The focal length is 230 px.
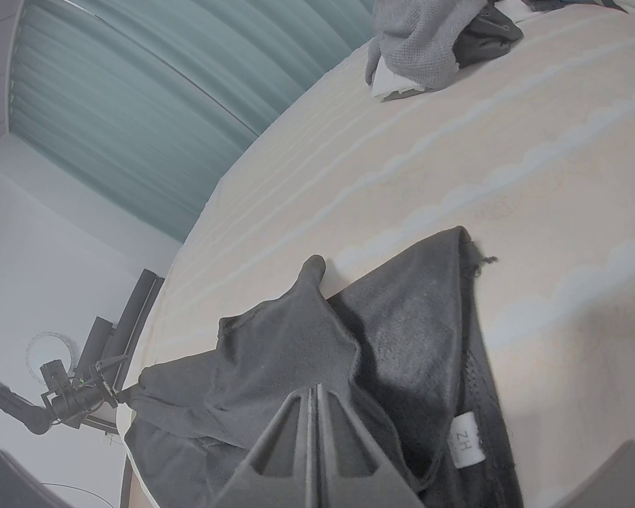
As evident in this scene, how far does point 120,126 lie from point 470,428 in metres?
2.33

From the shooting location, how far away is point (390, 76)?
0.23m

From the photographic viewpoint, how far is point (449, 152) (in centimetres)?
14.9

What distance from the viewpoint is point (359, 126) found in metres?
0.28

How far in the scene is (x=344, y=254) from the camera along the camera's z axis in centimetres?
17.1

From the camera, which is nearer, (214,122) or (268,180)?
(268,180)

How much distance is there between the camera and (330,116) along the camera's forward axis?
1.336 ft

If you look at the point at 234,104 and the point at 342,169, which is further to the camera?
the point at 234,104

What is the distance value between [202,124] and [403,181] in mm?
1756

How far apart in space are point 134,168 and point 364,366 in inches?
92.81

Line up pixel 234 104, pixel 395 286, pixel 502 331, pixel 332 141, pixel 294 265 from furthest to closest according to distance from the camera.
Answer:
pixel 234 104 > pixel 332 141 > pixel 294 265 > pixel 395 286 > pixel 502 331

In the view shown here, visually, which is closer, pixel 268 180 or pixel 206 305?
pixel 206 305

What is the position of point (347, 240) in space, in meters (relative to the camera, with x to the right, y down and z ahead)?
(0.024, -0.010, 0.178)

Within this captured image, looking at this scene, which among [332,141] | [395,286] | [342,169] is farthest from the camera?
[332,141]

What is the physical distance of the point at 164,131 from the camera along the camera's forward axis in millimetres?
1433

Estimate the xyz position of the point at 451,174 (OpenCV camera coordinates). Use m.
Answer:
(0.091, -0.055, 0.139)

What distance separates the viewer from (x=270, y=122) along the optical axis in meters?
1.41

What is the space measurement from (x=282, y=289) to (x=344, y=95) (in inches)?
17.72

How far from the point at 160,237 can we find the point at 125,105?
50.61 inches

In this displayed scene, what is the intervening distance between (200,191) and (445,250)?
2153 mm

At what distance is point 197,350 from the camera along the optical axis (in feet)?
0.90

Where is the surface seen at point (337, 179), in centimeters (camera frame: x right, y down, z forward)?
(2.2, -8.0, 24.2)

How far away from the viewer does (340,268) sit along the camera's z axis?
165mm
